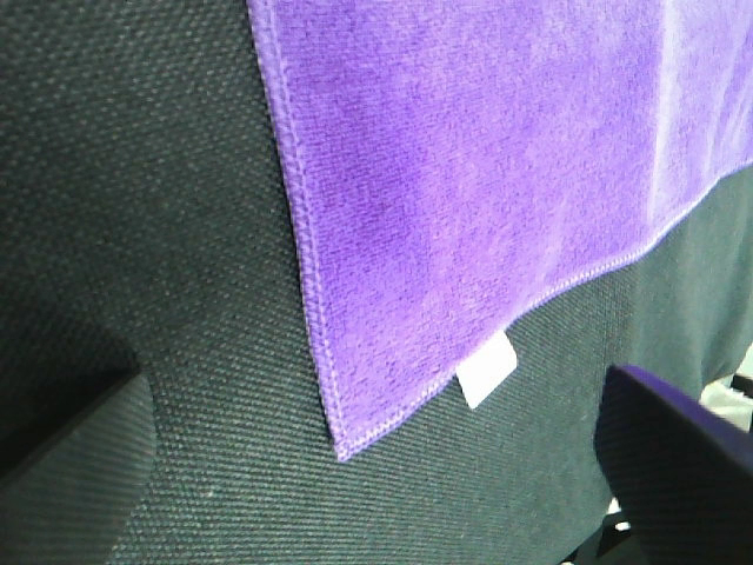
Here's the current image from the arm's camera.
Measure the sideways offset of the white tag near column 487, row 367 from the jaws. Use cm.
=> 4.0 to the right
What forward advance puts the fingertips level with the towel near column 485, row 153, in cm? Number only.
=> 6.6
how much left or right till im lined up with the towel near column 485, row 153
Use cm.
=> 3.3 to the right
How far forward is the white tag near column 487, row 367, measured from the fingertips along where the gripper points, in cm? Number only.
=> 7.2
